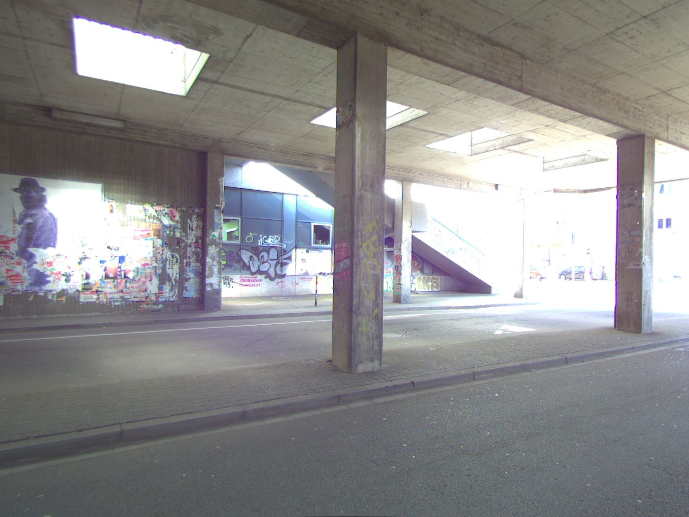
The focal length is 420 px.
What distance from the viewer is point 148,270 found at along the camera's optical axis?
11731 millimetres

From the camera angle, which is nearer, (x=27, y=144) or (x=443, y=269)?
(x=27, y=144)

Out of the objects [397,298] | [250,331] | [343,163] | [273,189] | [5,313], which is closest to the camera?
[343,163]

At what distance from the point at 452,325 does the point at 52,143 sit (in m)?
10.6

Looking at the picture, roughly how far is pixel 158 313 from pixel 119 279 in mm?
1459

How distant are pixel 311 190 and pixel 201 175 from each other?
16.1 ft

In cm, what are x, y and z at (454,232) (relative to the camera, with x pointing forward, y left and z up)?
(2234, -586, 135)

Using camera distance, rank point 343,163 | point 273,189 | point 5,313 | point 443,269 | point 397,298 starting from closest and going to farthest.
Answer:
1. point 343,163
2. point 5,313
3. point 397,298
4. point 273,189
5. point 443,269

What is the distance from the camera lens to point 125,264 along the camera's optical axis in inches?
451

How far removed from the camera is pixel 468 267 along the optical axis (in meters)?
20.3

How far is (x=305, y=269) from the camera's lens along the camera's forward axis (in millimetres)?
17931

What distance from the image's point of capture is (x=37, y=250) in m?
10.5

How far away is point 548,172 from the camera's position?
16.3 metres

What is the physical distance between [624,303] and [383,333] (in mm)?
5279

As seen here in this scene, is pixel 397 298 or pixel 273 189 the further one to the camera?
pixel 273 189

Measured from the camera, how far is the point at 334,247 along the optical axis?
551 centimetres

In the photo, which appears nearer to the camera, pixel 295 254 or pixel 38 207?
pixel 38 207

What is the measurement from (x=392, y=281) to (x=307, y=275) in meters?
3.84

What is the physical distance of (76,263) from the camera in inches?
428

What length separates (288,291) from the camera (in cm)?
1755

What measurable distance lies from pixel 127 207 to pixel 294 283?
25.0 feet

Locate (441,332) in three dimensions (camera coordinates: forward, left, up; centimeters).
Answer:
(879, -202, -149)

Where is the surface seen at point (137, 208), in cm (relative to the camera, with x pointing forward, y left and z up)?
(1158, 560, 131)
